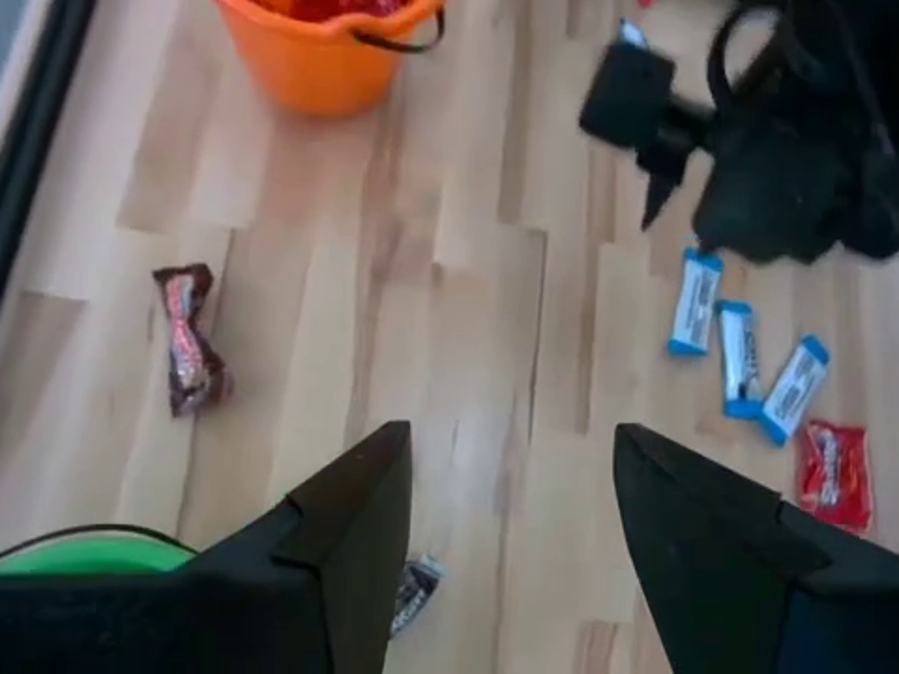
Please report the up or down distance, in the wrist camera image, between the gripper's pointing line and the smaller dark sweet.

Down by 227 mm

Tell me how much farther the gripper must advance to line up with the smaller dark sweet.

208 mm

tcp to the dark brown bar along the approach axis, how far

253 mm

